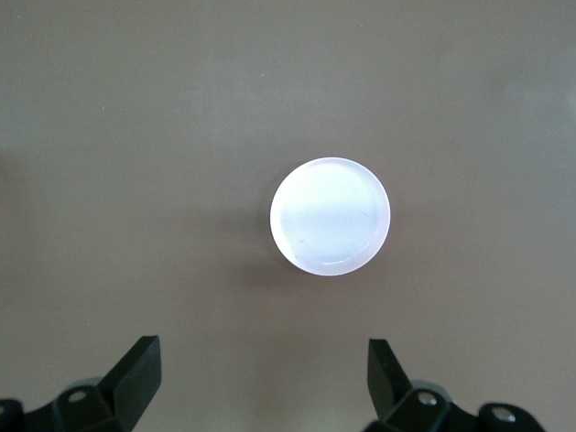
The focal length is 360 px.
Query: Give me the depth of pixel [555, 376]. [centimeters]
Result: 61.4 cm
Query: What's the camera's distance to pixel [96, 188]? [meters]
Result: 0.547 m
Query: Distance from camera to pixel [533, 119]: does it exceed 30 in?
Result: No
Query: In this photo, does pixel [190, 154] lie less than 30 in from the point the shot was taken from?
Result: Yes
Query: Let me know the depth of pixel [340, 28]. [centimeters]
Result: 51.6 cm
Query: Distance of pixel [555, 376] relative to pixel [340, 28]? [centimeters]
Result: 69.0 cm
